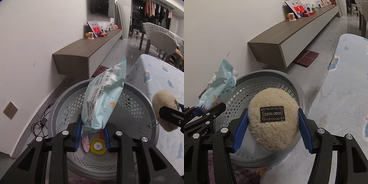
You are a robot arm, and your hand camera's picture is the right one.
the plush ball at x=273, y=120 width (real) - 55 mm
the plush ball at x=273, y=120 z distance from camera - 101 mm
